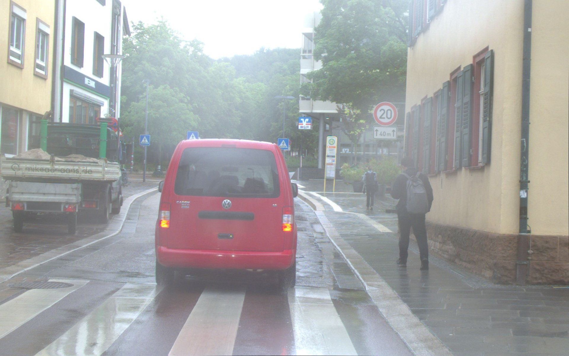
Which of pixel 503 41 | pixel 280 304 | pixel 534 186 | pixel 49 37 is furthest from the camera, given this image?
pixel 49 37

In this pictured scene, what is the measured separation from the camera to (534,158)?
12.8 metres

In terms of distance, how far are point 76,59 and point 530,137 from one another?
92.0 feet

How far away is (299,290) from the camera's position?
40.1 ft

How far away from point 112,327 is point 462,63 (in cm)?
983

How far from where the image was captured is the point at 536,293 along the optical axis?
502 inches

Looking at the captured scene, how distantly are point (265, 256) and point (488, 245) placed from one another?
3.82 metres

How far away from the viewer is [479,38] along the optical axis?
51.5 ft

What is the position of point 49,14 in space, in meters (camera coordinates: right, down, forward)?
(-8.08, -5.49, 35.14)

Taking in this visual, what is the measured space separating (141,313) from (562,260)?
18.4 feet

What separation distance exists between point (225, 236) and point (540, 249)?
162 inches

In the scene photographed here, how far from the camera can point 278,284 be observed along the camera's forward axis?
39.1 feet

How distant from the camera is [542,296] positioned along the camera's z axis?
12853mm

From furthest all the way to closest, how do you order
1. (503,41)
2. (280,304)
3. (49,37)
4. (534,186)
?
(49,37) > (503,41) > (534,186) > (280,304)

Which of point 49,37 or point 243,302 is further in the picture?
point 49,37

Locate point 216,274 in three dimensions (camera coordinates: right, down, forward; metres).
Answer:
(-0.76, 1.15, 11.65)

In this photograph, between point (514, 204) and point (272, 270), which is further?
point (514, 204)

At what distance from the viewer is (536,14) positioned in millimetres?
12880

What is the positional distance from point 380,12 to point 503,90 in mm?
17375

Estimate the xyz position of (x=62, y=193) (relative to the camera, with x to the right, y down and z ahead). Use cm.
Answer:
(-414, 35, 1912)

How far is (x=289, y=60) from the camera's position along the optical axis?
82.2 ft

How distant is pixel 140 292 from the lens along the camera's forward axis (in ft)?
38.5

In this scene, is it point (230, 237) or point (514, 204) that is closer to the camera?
point (230, 237)
